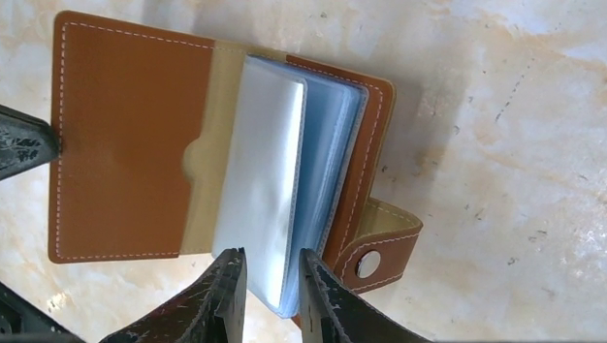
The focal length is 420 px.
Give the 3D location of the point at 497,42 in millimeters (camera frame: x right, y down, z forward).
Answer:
(68, -45, 154)

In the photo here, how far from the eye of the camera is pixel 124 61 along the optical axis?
0.503 feet

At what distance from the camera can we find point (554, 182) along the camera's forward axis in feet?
0.51

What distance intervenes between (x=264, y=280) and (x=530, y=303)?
10.5cm

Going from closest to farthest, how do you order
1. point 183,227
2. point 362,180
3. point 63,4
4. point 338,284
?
point 338,284
point 362,180
point 183,227
point 63,4

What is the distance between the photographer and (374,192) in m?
0.18

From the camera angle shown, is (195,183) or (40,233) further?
(40,233)

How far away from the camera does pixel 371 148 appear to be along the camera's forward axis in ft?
0.45

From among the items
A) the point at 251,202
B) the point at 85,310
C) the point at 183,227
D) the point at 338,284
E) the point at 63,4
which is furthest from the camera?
the point at 85,310

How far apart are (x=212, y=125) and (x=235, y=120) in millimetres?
10

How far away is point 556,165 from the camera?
15.4 centimetres

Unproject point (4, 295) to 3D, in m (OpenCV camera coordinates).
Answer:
(-0.239, 0.099, 0.314)

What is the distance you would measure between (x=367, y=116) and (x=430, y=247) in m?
0.07

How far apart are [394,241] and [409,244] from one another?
0.01 metres

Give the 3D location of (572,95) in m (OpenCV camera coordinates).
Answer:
(0.091, -0.026, 0.148)

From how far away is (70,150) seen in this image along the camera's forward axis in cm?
15.5

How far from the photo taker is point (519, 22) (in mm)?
151

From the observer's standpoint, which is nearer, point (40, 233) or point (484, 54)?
point (484, 54)

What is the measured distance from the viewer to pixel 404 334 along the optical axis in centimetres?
7.6

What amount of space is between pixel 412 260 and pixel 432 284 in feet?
0.04

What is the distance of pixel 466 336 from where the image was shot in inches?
6.95

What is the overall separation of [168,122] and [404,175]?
0.325 feet

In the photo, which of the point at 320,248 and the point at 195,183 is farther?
the point at 195,183
